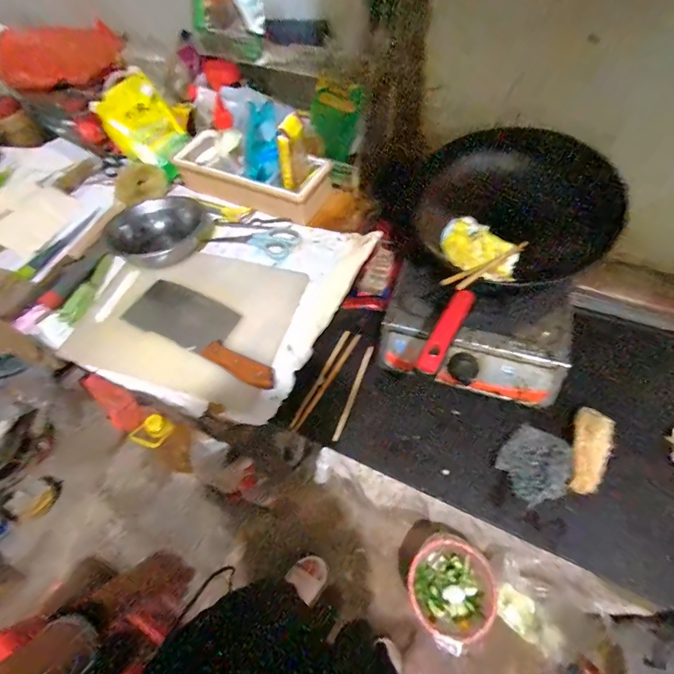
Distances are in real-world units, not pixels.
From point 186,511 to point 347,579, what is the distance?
1.923 feet

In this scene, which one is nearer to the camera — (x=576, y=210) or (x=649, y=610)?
(x=576, y=210)

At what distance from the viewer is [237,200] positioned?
85.4 centimetres

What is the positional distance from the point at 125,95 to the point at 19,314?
494 mm

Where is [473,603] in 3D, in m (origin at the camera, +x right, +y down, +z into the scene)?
(0.348, 0.680, 0.981)

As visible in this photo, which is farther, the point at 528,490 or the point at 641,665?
the point at 641,665

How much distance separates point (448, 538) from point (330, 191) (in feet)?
2.99

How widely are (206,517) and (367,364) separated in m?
0.95

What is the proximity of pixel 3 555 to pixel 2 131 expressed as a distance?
1216 mm

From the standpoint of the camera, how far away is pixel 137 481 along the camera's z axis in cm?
132.7

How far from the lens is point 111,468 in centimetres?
133.3

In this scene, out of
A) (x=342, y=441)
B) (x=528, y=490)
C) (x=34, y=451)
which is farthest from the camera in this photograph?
(x=34, y=451)

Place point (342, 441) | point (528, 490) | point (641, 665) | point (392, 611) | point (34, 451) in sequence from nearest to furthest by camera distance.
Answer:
point (528, 490) → point (342, 441) → point (641, 665) → point (392, 611) → point (34, 451)

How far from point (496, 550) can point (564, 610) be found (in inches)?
7.69

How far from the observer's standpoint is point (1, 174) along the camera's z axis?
818 mm

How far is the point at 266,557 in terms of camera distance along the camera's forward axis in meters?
1.18

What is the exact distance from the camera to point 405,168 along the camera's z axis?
0.74 m

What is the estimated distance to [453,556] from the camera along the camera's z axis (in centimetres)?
104.2

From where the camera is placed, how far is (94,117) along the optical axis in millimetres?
871

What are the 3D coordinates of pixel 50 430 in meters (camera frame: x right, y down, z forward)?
(-0.927, 0.303, 1.244)

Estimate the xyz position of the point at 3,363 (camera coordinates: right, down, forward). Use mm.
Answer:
(-921, 73, 1063)

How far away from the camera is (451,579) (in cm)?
101.4

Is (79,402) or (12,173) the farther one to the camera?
(79,402)
